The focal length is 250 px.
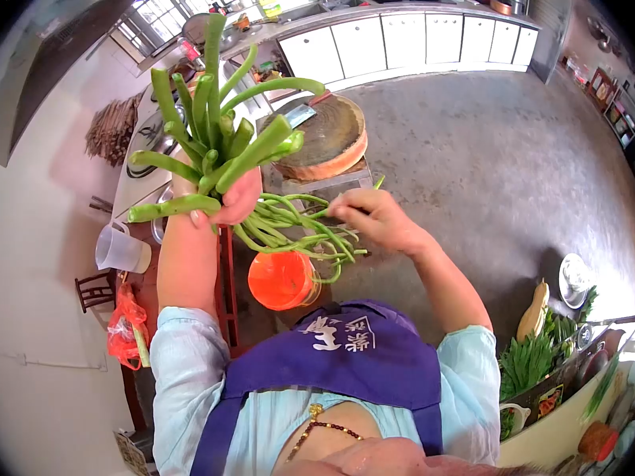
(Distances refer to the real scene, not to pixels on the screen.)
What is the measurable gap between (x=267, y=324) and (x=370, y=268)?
72.1 centimetres

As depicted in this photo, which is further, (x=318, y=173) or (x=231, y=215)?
(x=318, y=173)

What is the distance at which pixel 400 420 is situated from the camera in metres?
0.174

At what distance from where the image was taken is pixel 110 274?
1.551 metres

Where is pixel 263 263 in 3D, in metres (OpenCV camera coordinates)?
(-0.267, 0.127, 1.190)

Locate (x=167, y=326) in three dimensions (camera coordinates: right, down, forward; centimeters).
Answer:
(-18.0, 10.5, 24.0)

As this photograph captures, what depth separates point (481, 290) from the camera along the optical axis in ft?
3.720

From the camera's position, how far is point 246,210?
19.4cm

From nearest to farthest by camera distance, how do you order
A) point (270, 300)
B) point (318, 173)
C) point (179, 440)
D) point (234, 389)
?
point (179, 440), point (234, 389), point (318, 173), point (270, 300)

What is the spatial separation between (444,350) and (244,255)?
5.230 ft

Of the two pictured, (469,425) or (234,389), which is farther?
(234,389)

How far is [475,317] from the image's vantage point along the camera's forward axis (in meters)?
0.299

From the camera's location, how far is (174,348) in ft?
0.732

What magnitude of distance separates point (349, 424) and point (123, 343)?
121.1 centimetres

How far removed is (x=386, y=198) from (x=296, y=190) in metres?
0.621

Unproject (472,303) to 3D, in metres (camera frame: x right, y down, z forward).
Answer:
(0.228, 0.093, 0.296)

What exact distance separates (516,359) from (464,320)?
0.966m

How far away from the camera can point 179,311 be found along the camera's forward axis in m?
0.270

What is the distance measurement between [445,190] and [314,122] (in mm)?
1025

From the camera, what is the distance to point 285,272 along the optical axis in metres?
1.255

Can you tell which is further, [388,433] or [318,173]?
[318,173]

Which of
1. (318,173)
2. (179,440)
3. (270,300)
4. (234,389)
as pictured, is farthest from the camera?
(270,300)

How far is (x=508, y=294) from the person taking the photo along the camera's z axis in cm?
108.2
